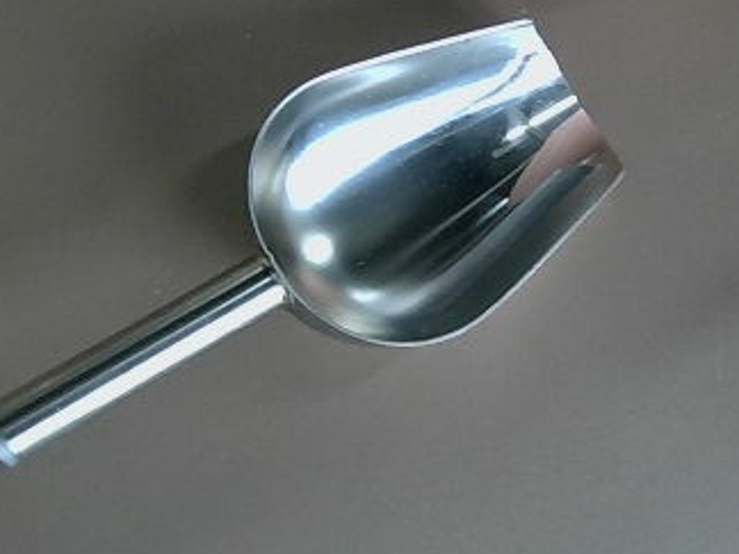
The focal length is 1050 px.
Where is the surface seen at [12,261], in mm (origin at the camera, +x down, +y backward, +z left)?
(-5, -371, 120)

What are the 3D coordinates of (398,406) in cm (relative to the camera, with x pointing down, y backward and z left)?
(4.7, -38.3, -1.0)

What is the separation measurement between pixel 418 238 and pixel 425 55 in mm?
64

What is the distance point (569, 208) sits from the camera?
373 millimetres

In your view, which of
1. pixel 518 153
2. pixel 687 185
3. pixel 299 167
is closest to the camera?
pixel 299 167

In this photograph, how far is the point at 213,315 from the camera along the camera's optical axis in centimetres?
33.0

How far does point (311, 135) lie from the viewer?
35.6 centimetres

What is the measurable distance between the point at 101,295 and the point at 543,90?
0.580 feet

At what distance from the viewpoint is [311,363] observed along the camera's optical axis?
1.248 ft

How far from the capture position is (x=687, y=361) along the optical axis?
40.1cm

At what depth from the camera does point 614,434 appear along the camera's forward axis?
0.393 m

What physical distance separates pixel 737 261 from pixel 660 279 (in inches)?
1.37

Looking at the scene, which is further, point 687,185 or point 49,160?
point 687,185

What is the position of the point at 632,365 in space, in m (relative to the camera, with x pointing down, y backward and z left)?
(0.034, -0.398, -0.101)

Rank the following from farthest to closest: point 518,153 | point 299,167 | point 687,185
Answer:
point 687,185
point 518,153
point 299,167

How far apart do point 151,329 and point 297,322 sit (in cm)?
6.9

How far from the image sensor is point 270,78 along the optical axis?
0.392 metres

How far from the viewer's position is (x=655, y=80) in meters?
0.415

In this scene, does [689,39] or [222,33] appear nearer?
[222,33]

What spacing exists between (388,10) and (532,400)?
0.157m

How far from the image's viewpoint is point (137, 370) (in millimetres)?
323

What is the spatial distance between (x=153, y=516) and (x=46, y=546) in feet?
0.114
